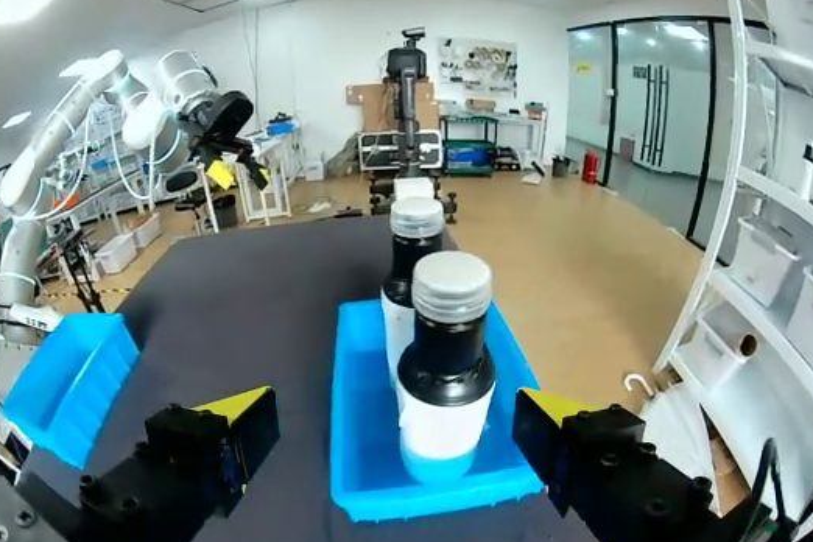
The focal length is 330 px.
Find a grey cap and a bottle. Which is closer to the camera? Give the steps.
Grey cap: pixel (416, 217), depth: about 23.6 cm
Bottle: pixel (447, 377), depth: about 16.4 cm
Depths: 16.4 < 23.6
Closer: bottle
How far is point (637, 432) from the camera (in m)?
0.065
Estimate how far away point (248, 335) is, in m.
0.417
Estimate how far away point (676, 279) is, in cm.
186.0
